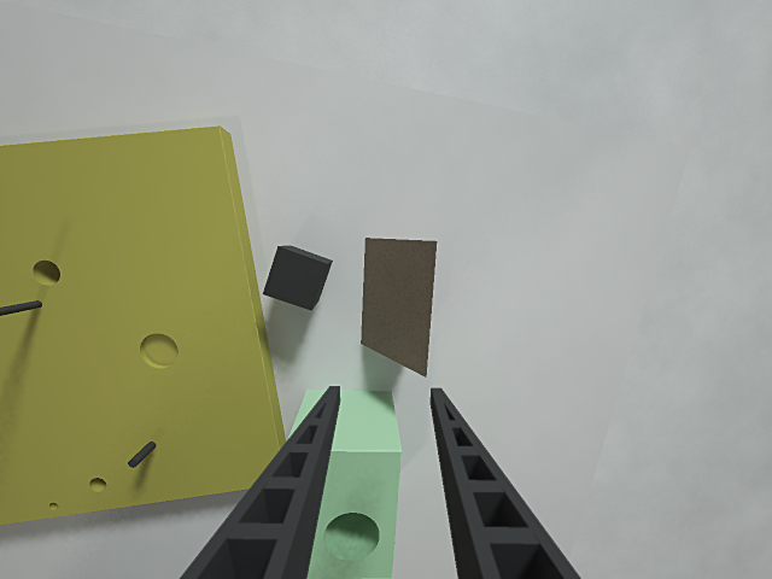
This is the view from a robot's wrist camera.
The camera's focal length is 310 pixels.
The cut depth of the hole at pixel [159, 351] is 0.3 centimetres.
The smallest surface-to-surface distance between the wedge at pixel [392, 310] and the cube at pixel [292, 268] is 1.9 centimetres.
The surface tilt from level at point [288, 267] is 0 degrees.
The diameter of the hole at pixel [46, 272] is 1.4 centimetres.
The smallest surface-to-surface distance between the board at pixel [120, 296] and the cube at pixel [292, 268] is 1.1 centimetres.
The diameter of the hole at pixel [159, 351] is 2.1 centimetres.
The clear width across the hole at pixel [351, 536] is 2.8 centimetres.
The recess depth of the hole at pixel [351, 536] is 2.2 centimetres.
